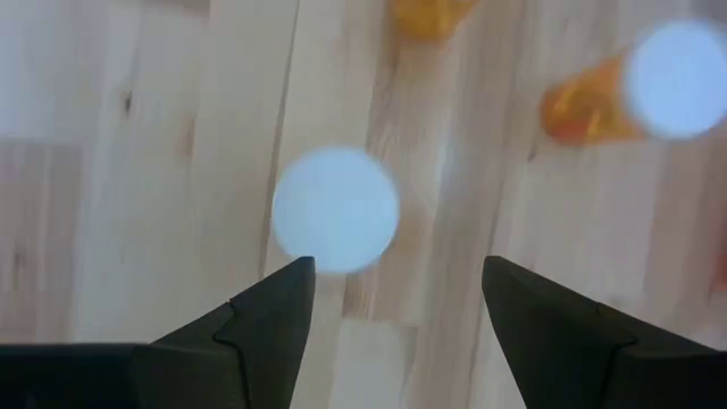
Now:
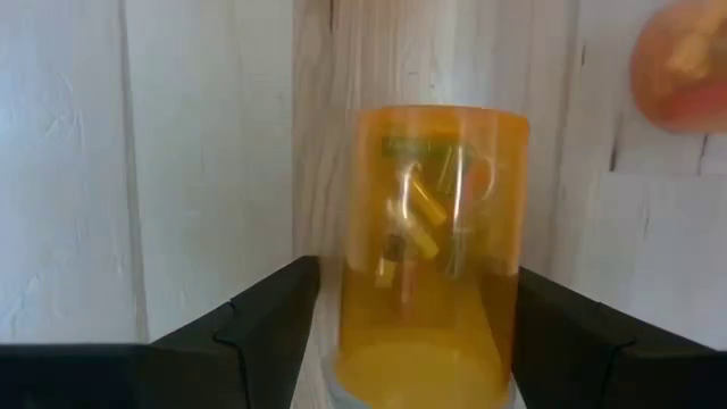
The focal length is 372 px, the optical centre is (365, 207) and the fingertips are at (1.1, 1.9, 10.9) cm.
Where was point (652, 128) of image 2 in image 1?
[552, 143]
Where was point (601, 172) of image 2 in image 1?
[522, 163]
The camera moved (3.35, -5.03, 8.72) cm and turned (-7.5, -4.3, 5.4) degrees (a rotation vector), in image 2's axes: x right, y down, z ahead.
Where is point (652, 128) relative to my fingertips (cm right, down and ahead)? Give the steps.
In image 1: (552, 143)
Lens distortion: small
Corrected for the turn = (552, 143) rotated by (7.5, 4.3, -5.4) degrees = (586, 67)
Shift in x = 586 − 652 = -66 px
Pixels from centre = 586 − 365 = 221 px
Depth = (focal length × move right − pixels from centre × move ahead) ÷ shift = (372 × 3.35 − 221 × 8.72) ÷ (-66) = (1246.2 − 1927.12) ÷ (-66) = -680.92 ÷ (-66) = 10.3 cm
Right of the camera ≈ 8.1 cm
Down from the camera ≈ -2.2 cm
Offset = (right, down, depth) − fingertips = (8.1, -2.2, 10.3) − (1.1, 1.9, 10.9) = (7.0, -4.1, -0.6) cm
Between the fingers? no
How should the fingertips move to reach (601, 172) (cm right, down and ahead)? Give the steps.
In image 1: (522, 163)
Lens distortion: small
Corrected for the turn = (522, 163) rotated by (7.5, 4.3, -5.4) degrees = (553, 93)
Shift in y = 93 − 172 = -79 px
Pixels from centre = 93 − 207 = -114 px
Depth = (focal length × move down − pixels from centre × move ahead) ÷ shift = (372 × (-5.03) − (-114) × 8.72) ÷ (-79) = (-1871.16 − (-994.08)) ÷ (-79) = -877.08 ÷ (-79) = 11.1 cm
Right of the camera = (x − centre x) × depth ÷ focal length = (601 − 365) × 11.1 ÷ 372 = 7.0 cm
Down from the camera = (y − centre y) × depth ÷ focal length = (172 − 207) × 11.1 ÷ 372 = -1.0 cm
Offset = (right, down, depth) − fingertips = (7.0, -1.0, 11.1) − (1.1, 1.9, 10.9) = (5.9, -2.9, 0.2) cm
Between the fingers? no
